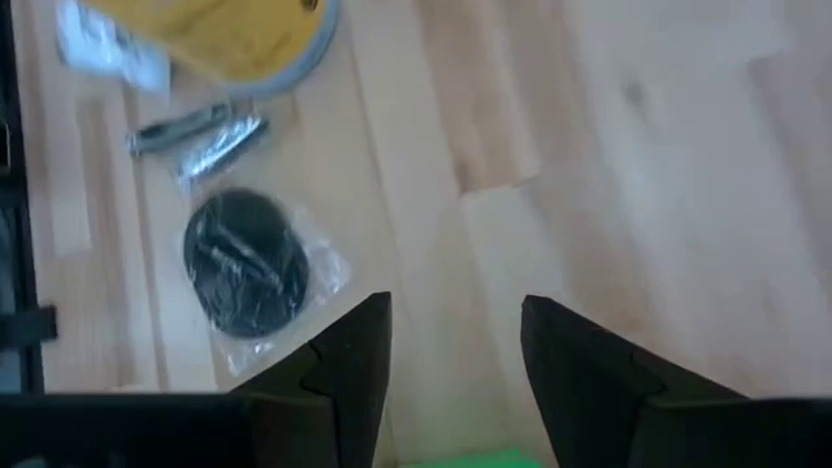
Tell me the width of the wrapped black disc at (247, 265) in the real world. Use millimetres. 71 millimetres
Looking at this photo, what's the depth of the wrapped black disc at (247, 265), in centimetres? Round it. 25 centimetres
